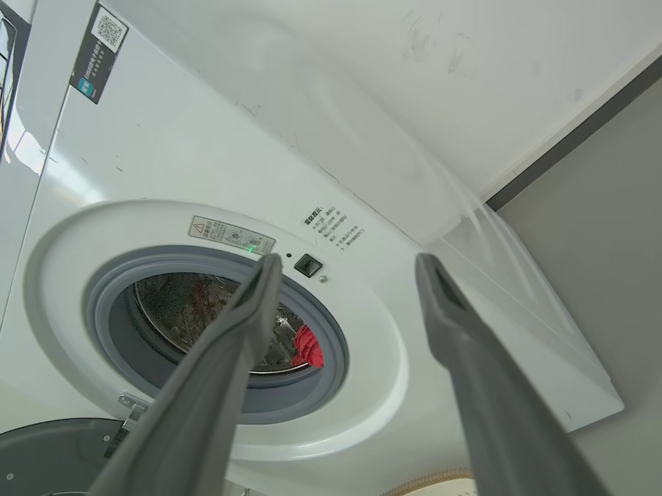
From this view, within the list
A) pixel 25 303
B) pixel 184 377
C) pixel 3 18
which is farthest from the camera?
pixel 25 303

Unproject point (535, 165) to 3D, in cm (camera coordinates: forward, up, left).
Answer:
(83.3, 21.1, -52.0)

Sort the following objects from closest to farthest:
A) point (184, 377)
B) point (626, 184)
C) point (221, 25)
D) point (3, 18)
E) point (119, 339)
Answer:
1. point (184, 377)
2. point (3, 18)
3. point (221, 25)
4. point (119, 339)
5. point (626, 184)

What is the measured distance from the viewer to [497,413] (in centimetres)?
6.2

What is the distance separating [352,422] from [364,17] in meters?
0.775

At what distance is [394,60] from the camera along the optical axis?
2.426ft

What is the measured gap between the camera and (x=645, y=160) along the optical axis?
0.620 m

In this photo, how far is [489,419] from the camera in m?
0.063

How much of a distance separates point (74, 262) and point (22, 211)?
74 millimetres

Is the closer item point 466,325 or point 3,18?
point 466,325

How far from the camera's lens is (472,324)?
7.9 cm

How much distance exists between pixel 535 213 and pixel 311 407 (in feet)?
2.223

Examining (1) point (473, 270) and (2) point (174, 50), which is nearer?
(2) point (174, 50)

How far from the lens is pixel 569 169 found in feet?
2.541

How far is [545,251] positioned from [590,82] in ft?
1.290

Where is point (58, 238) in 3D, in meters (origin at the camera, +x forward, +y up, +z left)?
(0.357, 0.010, 0.286)

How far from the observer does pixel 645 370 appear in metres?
0.447

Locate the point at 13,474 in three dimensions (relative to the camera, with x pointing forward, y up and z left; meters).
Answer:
(0.432, -0.298, 0.417)

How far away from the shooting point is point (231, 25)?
367 mm

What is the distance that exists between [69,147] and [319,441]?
525 mm

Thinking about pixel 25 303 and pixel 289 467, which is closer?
pixel 25 303

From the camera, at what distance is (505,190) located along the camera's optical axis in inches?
34.78

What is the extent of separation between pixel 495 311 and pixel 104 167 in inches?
15.33
